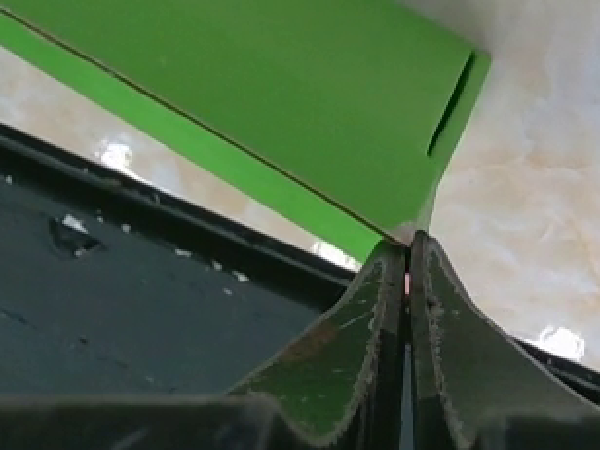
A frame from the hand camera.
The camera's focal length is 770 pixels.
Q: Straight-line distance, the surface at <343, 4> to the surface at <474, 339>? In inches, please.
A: The vector from the surface at <343, 4> to the surface at <474, 339> has a length of 5.1 in.
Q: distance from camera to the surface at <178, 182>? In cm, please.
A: The camera sees the surface at <178, 182> at a depth of 27.6 cm.
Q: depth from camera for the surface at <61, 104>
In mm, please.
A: The surface at <61, 104> lies at roughly 276 mm from the camera.
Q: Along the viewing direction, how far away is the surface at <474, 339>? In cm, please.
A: In camera coordinates, the surface at <474, 339> has a depth of 9.3 cm.
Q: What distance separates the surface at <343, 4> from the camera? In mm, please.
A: Relative to the camera, the surface at <343, 4> sits at a depth of 200 mm.
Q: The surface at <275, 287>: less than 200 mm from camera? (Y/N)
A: N
